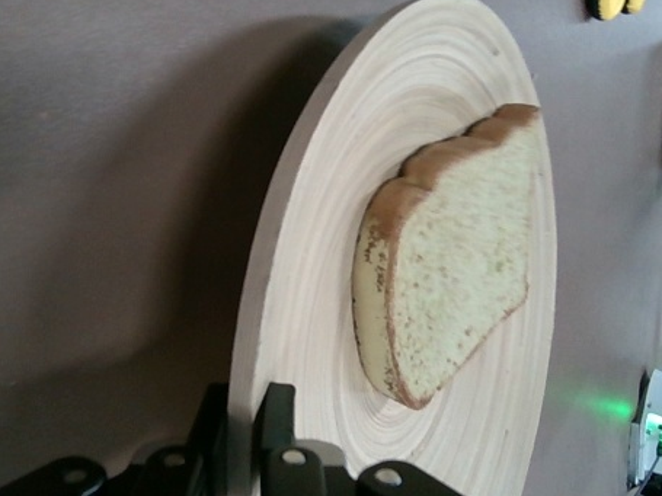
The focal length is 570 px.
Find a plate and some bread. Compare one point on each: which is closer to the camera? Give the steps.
Plate: at (307, 307), depth: about 19.5 cm
Bread: at (453, 256), depth: about 25.2 cm
Compare the depths: 19.5 < 25.2
Answer: plate
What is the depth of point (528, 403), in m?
0.346
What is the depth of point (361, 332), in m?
0.229
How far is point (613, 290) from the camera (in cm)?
75.9
